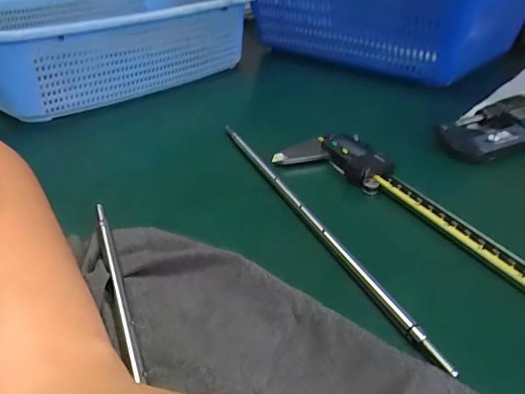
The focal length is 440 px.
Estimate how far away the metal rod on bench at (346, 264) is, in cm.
28.7
